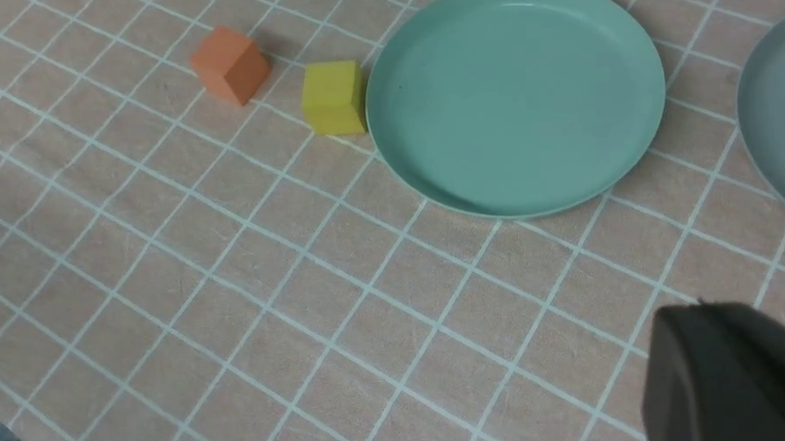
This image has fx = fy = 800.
The estimated width of the orange-red cube is 4.9 cm.
